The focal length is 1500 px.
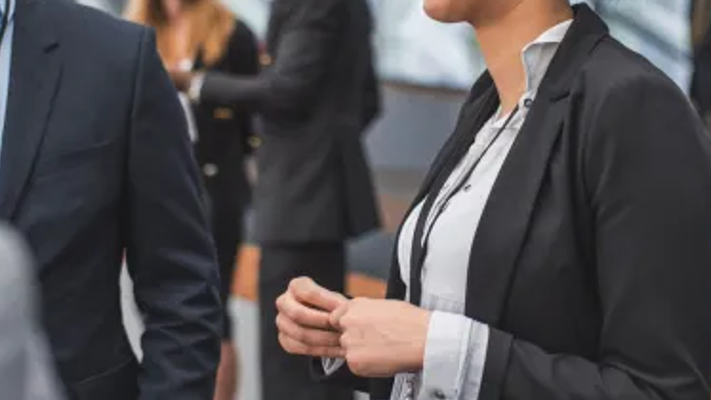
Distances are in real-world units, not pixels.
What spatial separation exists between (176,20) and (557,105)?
127 inches

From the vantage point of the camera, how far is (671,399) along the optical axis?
1628 millimetres

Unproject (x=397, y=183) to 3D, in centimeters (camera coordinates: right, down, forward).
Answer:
(17, -7, 620)

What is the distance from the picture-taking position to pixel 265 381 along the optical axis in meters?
4.25

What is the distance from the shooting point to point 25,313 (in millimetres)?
728

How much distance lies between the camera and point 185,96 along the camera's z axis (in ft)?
14.4

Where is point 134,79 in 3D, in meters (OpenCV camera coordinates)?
(-0.28, -0.15, 1.87)

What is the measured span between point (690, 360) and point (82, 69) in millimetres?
793

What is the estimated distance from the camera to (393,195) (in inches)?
246

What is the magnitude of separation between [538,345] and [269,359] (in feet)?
8.50

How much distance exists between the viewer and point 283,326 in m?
1.82

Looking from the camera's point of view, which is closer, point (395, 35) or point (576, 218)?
point (576, 218)

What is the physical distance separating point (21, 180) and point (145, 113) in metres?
0.20

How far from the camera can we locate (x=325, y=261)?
4332 mm

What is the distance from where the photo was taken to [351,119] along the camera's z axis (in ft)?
14.3

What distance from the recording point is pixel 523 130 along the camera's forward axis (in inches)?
69.1

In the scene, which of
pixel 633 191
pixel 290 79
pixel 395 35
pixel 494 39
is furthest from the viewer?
pixel 395 35

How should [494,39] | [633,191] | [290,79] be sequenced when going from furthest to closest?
[290,79] → [494,39] → [633,191]

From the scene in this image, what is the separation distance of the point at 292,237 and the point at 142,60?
2.38m

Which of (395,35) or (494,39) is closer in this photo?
(494,39)

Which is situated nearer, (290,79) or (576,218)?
(576,218)

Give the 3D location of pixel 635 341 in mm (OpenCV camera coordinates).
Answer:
(293, 148, 1615)

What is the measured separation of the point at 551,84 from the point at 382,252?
14.8ft
